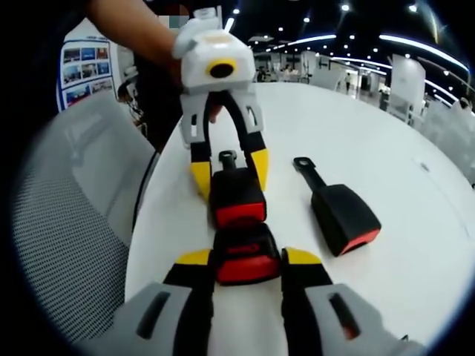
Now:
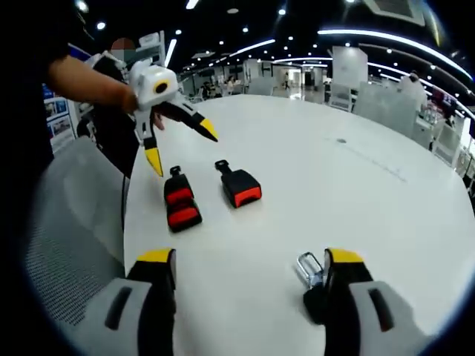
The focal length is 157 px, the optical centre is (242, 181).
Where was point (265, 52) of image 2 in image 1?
[324, 47]
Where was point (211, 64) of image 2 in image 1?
[268, 50]
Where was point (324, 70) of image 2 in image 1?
[382, 77]
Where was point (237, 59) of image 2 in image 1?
[295, 49]
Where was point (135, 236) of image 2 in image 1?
[146, 262]
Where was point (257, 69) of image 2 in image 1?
[314, 62]
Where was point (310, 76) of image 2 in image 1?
[366, 81]
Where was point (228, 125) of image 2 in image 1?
[299, 111]
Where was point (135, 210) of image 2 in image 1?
[155, 209]
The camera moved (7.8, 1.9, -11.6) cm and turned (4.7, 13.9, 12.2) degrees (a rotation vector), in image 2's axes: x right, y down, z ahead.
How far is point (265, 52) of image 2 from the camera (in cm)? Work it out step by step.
In image 1: (324, 47)
Lens distortion: too large to triangulate
Estimated depth ≈ 456.8 cm
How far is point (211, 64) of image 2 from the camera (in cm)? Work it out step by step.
In image 1: (268, 50)
Lens distortion: too large to triangulate
Estimated depth ≈ 502.8 cm
